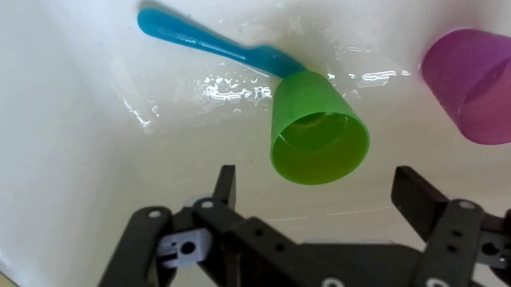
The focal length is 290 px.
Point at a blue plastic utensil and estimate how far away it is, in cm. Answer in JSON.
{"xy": [165, 26], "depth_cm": 24.0}
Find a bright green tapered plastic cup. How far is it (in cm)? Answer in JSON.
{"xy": [320, 134], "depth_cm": 27.0}
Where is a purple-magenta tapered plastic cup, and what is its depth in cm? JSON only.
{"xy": [465, 64], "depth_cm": 21.2}
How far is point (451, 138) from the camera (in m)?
0.324
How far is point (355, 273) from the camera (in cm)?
8.1
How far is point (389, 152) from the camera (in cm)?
33.4
